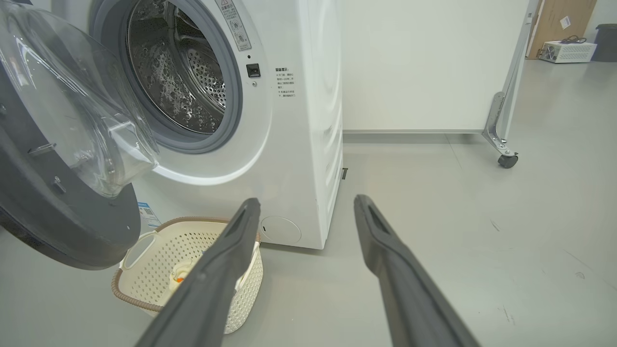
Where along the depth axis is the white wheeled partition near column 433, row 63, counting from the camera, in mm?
About 891 mm.
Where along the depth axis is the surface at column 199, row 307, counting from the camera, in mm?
About 62 mm.
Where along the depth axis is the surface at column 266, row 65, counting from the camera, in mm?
About 388 mm.
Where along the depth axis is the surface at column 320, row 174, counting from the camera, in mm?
About 521 mm.
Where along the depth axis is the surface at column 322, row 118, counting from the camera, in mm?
About 501 mm.
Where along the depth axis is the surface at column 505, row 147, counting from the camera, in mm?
About 880 mm.
